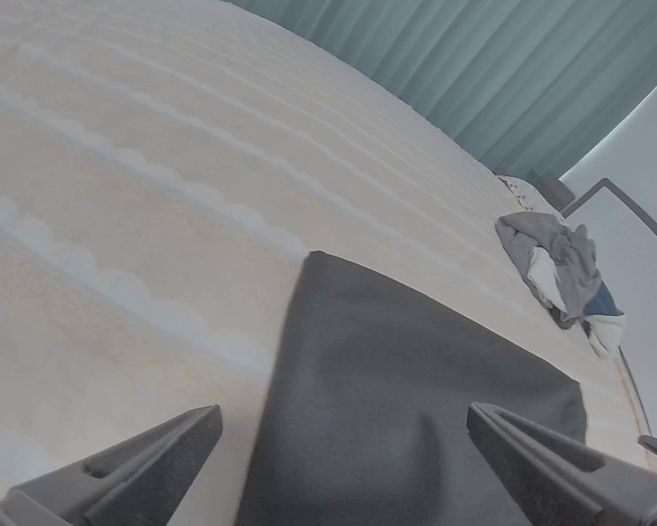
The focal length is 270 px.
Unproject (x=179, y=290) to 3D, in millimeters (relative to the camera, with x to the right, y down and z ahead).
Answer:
(-67, 12, 112)

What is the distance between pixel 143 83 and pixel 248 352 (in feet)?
0.870

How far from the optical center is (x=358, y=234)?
0.689ft

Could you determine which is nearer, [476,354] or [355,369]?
[355,369]

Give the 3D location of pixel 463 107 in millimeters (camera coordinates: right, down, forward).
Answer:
(722, -859, 1251)

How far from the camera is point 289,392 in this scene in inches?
3.92

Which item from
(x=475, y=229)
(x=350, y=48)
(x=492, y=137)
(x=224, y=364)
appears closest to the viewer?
(x=224, y=364)

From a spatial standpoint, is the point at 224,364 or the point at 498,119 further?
the point at 498,119

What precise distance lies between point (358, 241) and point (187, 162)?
0.134m

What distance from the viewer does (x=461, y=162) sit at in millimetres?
789

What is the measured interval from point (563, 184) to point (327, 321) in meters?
1.889

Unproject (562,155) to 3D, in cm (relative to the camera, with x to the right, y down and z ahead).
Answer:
(143.2, -69.1, 125.4)

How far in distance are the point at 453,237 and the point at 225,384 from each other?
30.7cm

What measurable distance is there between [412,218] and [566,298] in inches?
12.95

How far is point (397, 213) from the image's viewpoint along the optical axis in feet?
0.892

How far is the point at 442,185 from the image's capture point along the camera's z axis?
1.462ft

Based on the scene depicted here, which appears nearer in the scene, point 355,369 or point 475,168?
point 355,369

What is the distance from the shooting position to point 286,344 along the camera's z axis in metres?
0.115

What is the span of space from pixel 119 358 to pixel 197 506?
60 millimetres

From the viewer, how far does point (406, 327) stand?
0.149 meters

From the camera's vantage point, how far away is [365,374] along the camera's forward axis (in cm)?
11.9

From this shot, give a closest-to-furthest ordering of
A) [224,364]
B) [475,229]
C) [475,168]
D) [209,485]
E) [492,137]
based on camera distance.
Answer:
[209,485] → [224,364] → [475,229] → [475,168] → [492,137]

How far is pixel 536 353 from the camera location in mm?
260
